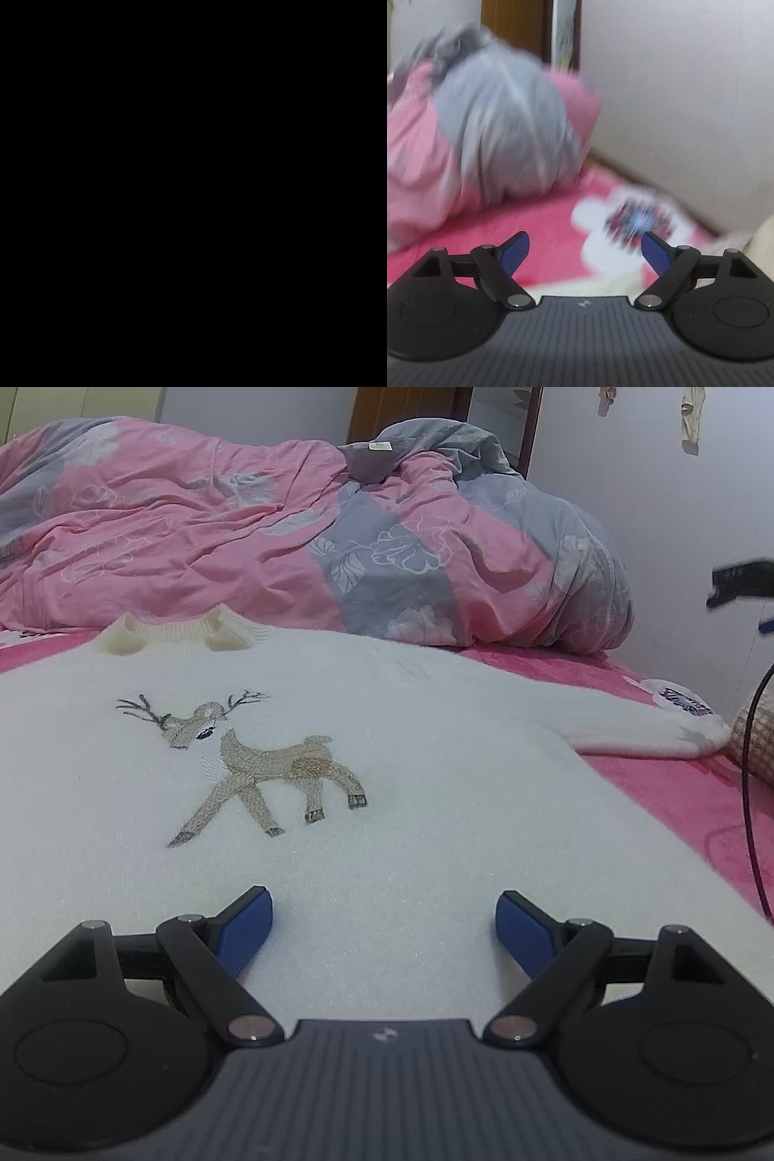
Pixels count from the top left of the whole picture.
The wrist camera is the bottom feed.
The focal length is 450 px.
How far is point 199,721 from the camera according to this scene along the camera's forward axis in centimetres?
26.2

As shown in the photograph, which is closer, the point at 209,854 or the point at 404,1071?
the point at 404,1071

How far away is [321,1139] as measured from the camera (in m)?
0.04

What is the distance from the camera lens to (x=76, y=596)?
1.400 feet

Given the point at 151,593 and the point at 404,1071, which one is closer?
the point at 404,1071

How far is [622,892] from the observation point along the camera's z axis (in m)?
0.17

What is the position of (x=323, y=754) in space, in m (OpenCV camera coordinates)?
(-0.035, -0.011, 0.245)

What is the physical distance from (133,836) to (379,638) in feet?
1.23

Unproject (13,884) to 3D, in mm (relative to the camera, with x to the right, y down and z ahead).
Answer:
(-144, 40, 121)

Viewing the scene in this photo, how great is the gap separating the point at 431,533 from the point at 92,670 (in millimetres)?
414

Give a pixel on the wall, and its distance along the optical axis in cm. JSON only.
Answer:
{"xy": [678, 537], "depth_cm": 114.0}

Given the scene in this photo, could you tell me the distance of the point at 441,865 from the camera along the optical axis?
0.581 feet

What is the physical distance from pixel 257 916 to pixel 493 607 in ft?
1.66

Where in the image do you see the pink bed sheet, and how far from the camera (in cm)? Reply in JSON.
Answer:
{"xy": [678, 799], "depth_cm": 28.9}

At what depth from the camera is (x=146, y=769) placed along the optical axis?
0.21 m

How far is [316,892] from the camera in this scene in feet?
0.51

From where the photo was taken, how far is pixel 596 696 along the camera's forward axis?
435 millimetres

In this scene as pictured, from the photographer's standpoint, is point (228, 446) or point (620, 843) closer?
point (620, 843)

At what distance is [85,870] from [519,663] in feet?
1.75
